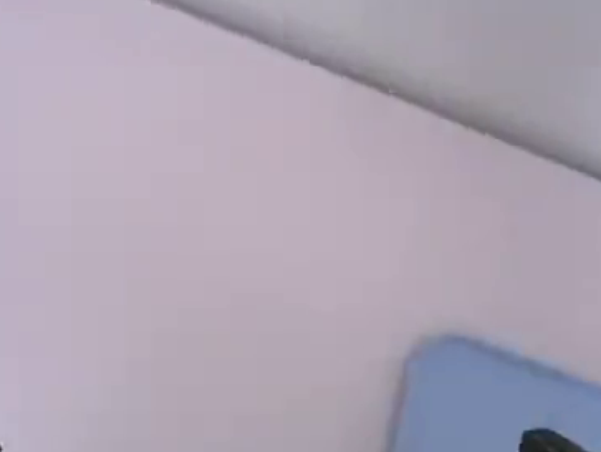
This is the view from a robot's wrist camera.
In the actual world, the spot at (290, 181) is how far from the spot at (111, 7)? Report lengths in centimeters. approx. 17.7 centimetres
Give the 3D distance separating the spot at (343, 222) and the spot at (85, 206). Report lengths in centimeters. approx. 16.8 centimetres
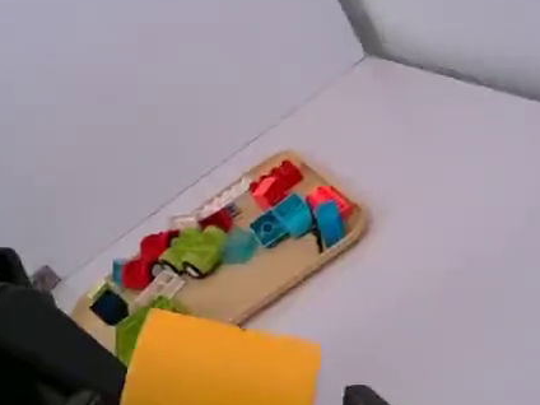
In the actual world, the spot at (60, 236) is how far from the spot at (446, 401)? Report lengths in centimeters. approx. 64.4 centimetres
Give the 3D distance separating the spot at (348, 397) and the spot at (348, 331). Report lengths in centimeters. approx. 31.7 centimetres
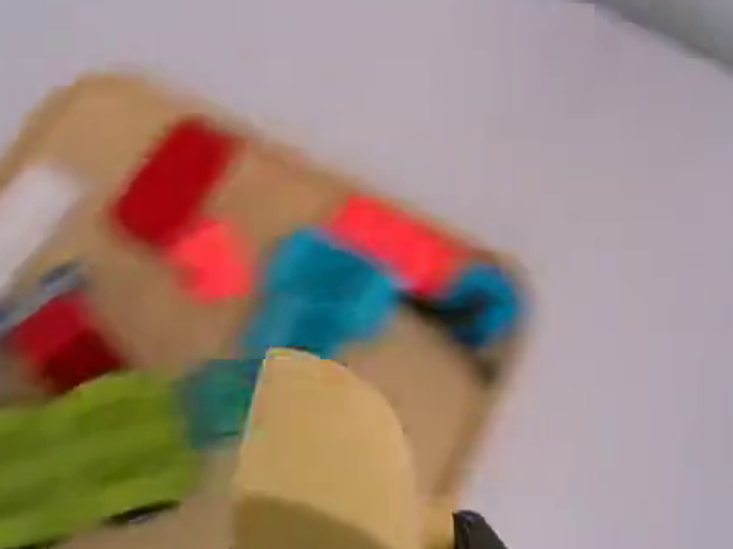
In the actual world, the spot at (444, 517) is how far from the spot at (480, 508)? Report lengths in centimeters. approx. 22.8 centimetres
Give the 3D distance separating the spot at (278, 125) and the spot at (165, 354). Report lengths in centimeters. approx. 13.4 centimetres
